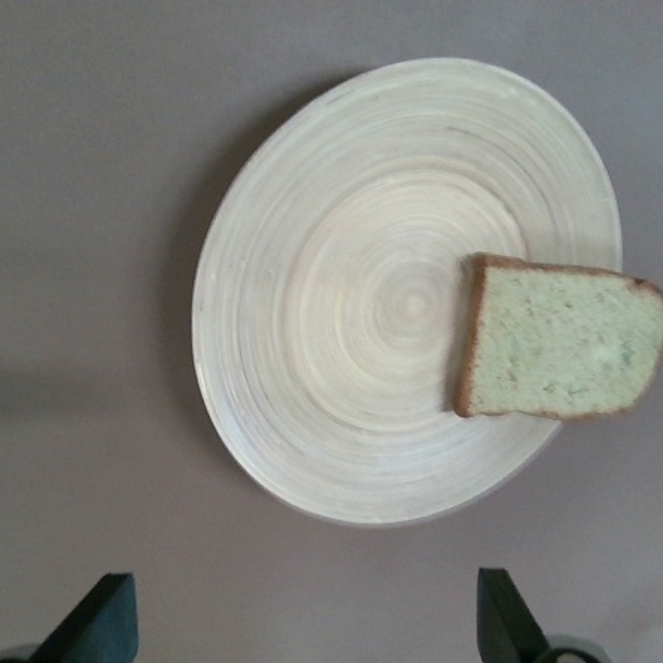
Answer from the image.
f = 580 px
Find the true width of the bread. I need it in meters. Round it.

0.14

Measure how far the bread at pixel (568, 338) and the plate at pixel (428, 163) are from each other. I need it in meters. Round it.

0.16

